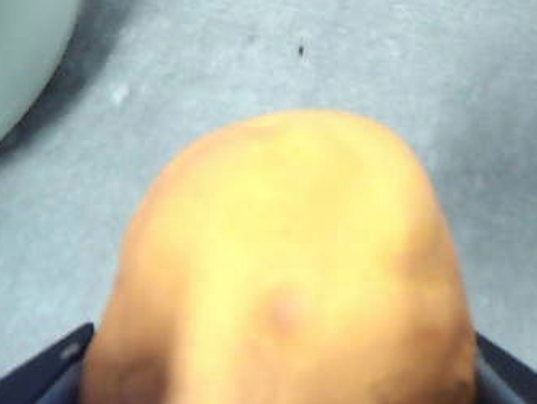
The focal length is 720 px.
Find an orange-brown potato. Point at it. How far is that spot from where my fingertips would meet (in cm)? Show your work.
Where the fingertips would meet: pixel (272, 342), depth ≈ 13.4 cm
Orange-brown potato: pixel (280, 374), depth ≈ 9.6 cm
Forward = object depth - fingertip depth = 9.6 - 13.4 = -3.8 cm
Right of the fingertips ≈ 0.1 cm
Down from the fingertips ≈ -0.3 cm
Straight-line distance = √(forward² + right² + down²) = √((-3.8)² + 0.1² + (-0.3)²) = 3.8 cm
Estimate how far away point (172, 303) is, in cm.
10.3
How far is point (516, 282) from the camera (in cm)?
29.8
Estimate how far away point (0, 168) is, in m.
0.336
